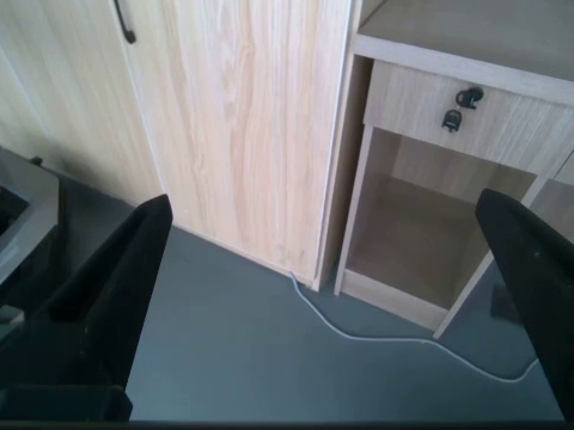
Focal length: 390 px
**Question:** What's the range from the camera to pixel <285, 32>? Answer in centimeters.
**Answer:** Looks like 56.3cm.

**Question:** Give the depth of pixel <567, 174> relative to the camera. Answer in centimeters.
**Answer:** It's about 54.2cm away.

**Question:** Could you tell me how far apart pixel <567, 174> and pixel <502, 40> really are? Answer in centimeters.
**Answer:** Roughly 20.3cm in a straight line.

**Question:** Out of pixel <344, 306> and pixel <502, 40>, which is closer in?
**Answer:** That's pixel <502, 40>.

